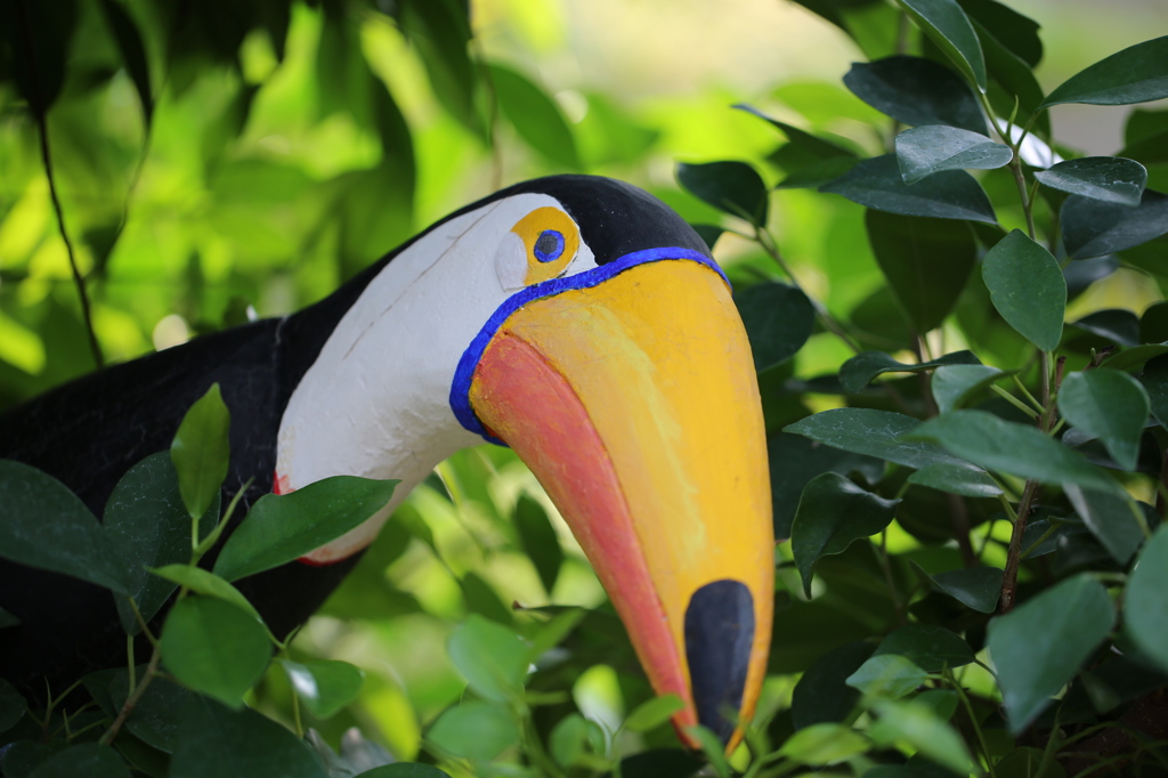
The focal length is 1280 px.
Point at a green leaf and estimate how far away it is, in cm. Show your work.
Location: (1011, 450)
Edge pixels: (922, 424), (1118, 485)
Size in pixels = √((1118 - 922)² + (485 - 424)²) = 205 px
Actual size ≈ 8.0 cm
Depth = focal length · actual size / size in pixels = 1280 · 8.0 / 205 = 50.0 cm
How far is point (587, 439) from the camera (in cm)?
63.4
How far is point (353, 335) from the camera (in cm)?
74.9
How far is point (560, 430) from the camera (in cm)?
64.7
